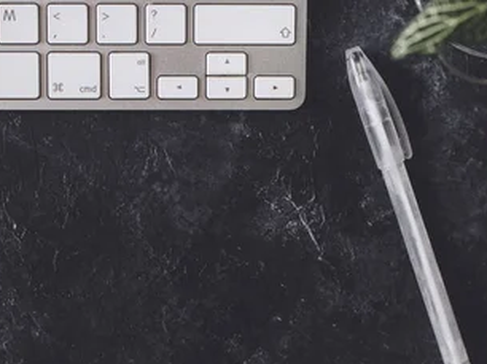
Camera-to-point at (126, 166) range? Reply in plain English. 25.0 inches, roughly.
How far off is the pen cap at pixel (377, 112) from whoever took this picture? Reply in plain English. About 24.3 inches.
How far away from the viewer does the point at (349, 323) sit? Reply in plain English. About 25.1 inches.
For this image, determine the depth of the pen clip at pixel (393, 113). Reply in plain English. Close to 24.6 inches.
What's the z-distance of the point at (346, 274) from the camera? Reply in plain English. That's 25.0 inches.
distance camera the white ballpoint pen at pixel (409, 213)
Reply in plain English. That's 24.6 inches.
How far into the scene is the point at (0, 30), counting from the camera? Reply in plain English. Roughly 24.2 inches from the viewpoint.
